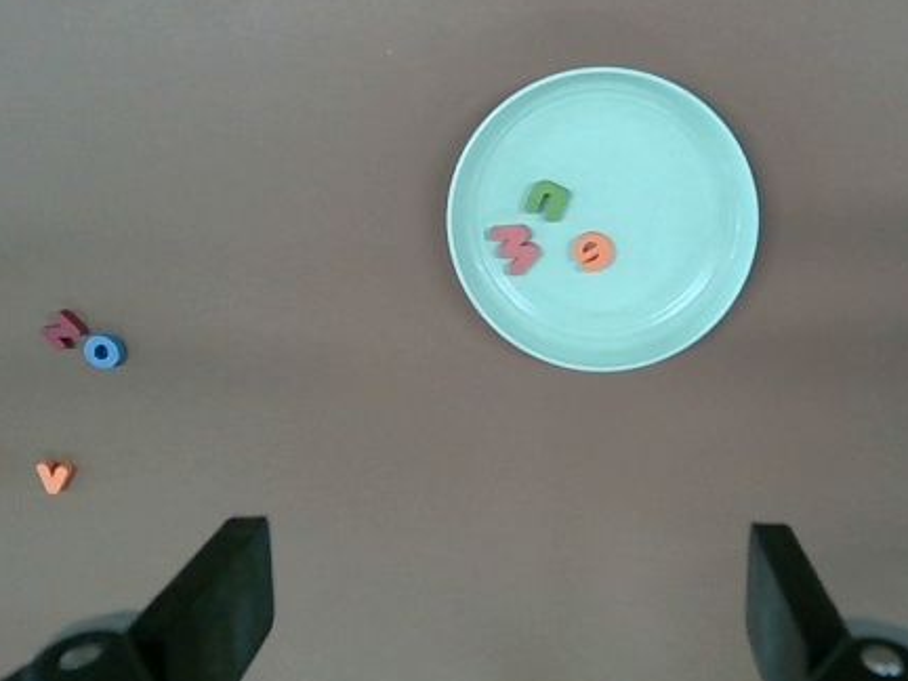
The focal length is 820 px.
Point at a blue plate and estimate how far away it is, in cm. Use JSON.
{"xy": [656, 173], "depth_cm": 52.9}
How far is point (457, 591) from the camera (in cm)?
61.5
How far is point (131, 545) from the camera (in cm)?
62.0
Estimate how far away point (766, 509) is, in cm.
58.6
